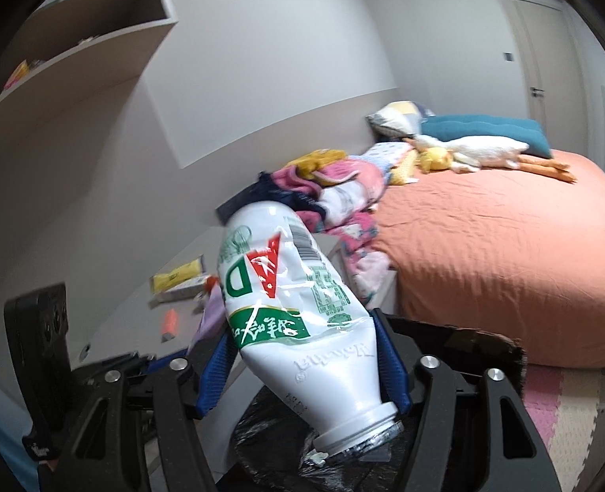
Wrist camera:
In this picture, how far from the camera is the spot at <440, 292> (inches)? 27.3
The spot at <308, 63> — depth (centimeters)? 103.6
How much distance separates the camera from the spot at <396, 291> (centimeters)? 79.6
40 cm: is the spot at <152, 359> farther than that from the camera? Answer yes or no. no
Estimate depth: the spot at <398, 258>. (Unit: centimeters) 77.6
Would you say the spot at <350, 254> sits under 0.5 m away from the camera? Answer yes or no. no
